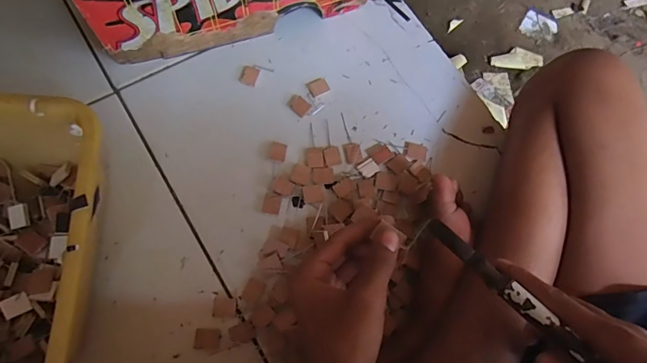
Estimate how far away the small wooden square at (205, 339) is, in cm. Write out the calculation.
Edge pixels: (194, 338), (221, 338)
Real size ≈ 2.8 cm
Size in pixels = 221 − 194 = 27 px
Focal length ≈ 430 px
Distance from the camera = focal length × real size ÷ size in pixels = 430 × 2.8 ÷ 27 = 44.6 cm
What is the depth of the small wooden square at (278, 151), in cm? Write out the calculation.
Edge pixels: (279, 142), (275, 160)
Real size ≈ 2.3 cm
Size in pixels = √((279 − 275)² + (160 − 142)²) = 18 px
Distance from the camera = focal length × real size ÷ size in pixels = 430 × 2.3 ÷ 18 = 54.9 cm
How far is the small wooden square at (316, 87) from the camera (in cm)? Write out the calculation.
Edge pixels: (309, 92), (327, 82)
Real size ≈ 2.6 cm
Size in pixels = √((327 − 309)² + (92 − 82)²) = 21 px
Distance from the camera = focal length × real size ÷ size in pixels = 430 × 2.6 ÷ 21 = 53.2 cm
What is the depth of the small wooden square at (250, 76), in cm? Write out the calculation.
Edge pixels: (254, 66), (245, 85)
Real size ≈ 2.7 cm
Size in pixels = √((254 − 245)² + (85 − 66)²) = 21 px
Distance from the camera = focal length × real size ÷ size in pixels = 430 × 2.7 ÷ 21 = 55.3 cm
